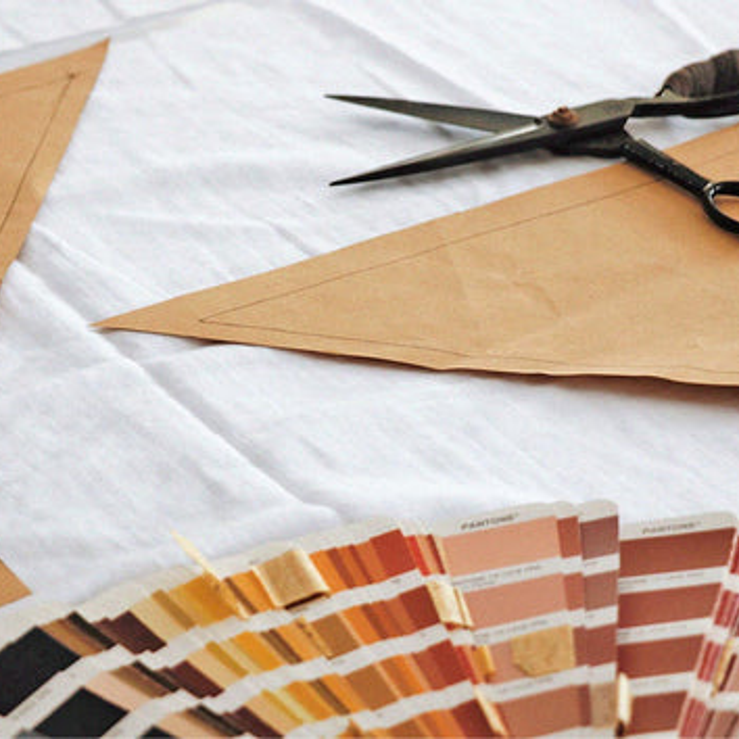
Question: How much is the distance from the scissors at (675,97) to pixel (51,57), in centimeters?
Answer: 34.9 cm

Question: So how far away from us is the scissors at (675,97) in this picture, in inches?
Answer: 39.1 in

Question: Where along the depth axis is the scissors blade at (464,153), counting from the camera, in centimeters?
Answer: 95.7 cm

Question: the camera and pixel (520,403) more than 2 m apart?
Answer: No

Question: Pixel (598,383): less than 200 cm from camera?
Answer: Yes

